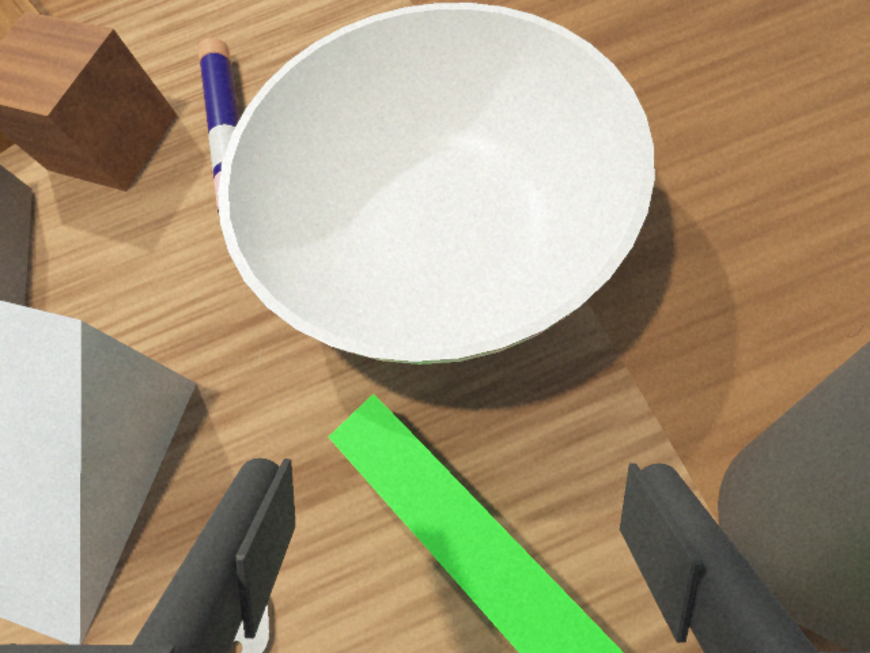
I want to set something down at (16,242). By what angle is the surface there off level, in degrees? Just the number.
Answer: 90
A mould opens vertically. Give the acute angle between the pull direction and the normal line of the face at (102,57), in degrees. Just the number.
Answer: 89
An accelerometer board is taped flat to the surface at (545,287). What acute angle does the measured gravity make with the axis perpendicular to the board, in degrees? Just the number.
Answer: 45
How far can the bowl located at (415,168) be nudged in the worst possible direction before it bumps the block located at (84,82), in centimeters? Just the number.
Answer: 6.8
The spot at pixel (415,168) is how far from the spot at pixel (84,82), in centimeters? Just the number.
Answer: 12.1
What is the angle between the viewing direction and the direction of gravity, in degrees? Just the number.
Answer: 23
